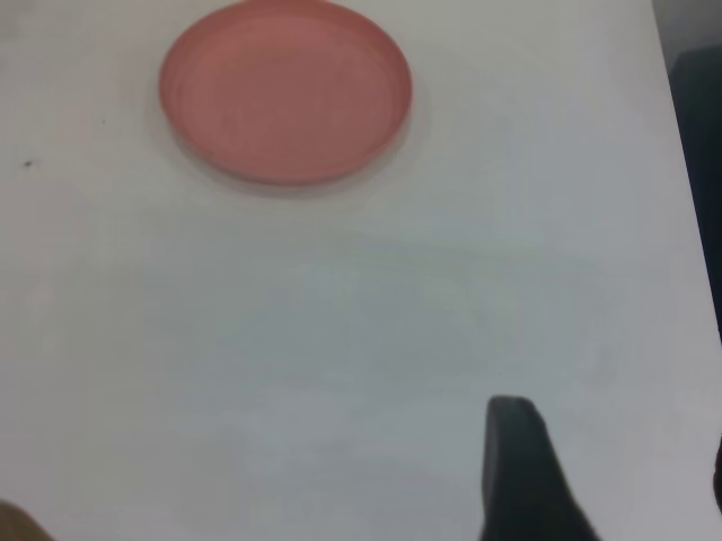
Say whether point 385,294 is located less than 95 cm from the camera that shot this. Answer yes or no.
Yes
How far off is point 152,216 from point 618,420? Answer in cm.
Around 35.5 cm
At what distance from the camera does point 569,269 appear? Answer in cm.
Around 50.8 cm
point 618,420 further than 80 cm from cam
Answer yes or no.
No
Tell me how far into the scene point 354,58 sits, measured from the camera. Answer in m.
Around 0.604 m
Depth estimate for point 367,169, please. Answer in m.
Around 0.547 m
